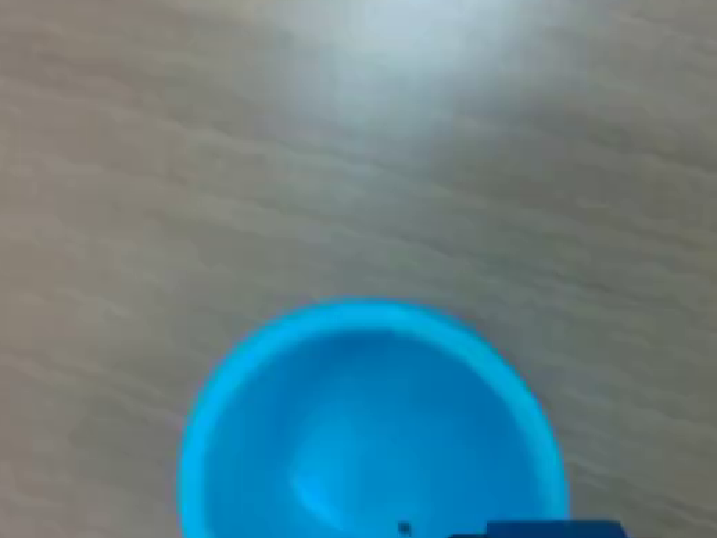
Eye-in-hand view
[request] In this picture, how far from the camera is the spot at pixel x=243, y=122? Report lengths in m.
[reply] roughly 0.288 m
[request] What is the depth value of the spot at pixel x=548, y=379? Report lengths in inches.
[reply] roughly 10.9 in
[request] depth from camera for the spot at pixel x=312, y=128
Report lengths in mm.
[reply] roughly 284 mm
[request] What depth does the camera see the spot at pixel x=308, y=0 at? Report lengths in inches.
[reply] roughly 11.1 in
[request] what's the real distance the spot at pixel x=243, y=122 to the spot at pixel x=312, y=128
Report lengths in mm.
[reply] roughly 24 mm
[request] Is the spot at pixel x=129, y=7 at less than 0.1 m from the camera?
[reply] no
